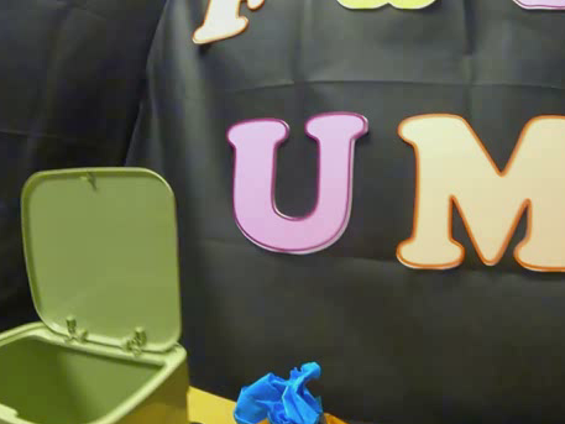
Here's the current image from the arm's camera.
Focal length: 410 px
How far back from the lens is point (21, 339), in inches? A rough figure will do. Approximately 13 in.
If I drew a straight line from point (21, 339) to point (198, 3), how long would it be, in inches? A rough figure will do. Approximately 43 in.
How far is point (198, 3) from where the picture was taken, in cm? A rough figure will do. Approximately 104 cm.
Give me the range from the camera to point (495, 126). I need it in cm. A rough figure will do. Approximately 65 cm.
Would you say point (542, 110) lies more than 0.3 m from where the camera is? Yep.
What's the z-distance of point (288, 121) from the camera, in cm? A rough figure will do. Approximately 84 cm.
